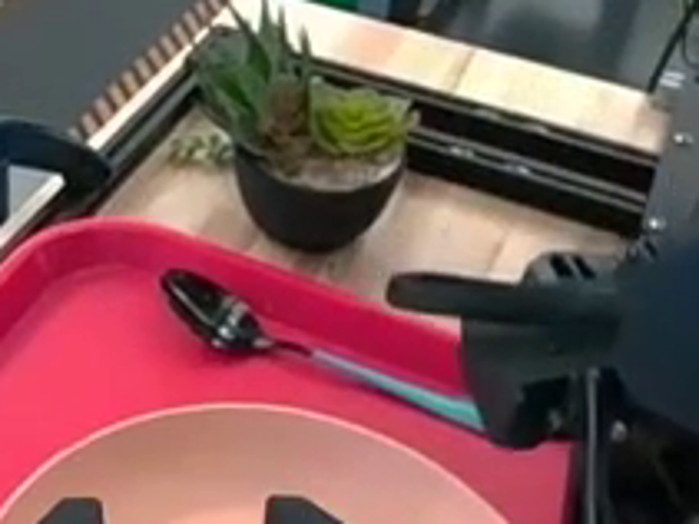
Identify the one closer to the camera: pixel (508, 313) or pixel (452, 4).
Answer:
pixel (508, 313)
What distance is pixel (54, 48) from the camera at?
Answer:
roughly 249.3 cm
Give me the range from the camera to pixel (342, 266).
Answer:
roughly 67.2 cm
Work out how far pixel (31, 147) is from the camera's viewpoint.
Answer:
roughly 64.8 cm
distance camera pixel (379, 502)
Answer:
roughly 49.2 cm
